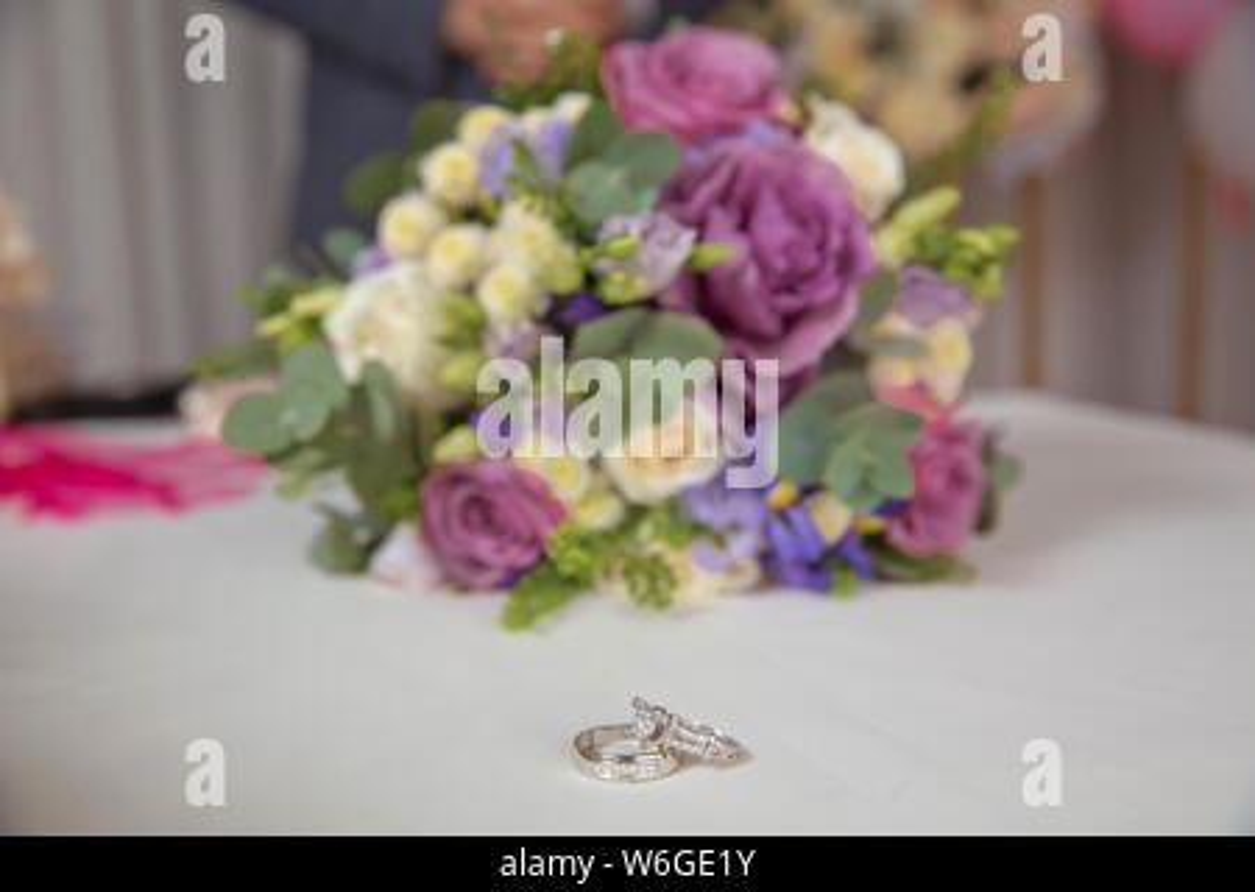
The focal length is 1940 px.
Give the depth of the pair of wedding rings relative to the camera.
The depth is 18.6 inches.
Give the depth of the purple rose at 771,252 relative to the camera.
The depth is 23.1 inches.
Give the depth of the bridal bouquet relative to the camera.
The depth is 22.9 inches.
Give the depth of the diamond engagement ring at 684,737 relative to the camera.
The depth is 18.7 inches.
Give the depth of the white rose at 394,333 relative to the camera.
The depth is 23.7 inches.
